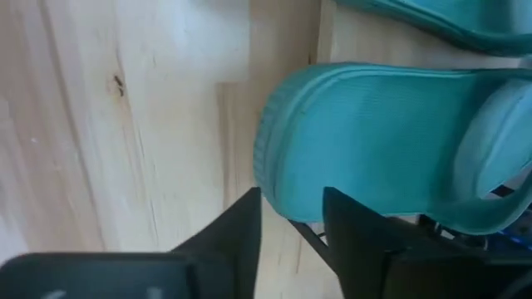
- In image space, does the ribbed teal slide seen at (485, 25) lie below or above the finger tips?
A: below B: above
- B: above
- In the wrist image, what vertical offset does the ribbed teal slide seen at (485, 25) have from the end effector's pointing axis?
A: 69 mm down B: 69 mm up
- B: 69 mm up
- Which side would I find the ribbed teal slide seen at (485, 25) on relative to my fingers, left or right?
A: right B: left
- A: right
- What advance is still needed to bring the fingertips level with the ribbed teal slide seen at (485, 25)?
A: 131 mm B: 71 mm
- B: 71 mm
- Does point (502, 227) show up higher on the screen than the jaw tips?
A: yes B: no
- B: no
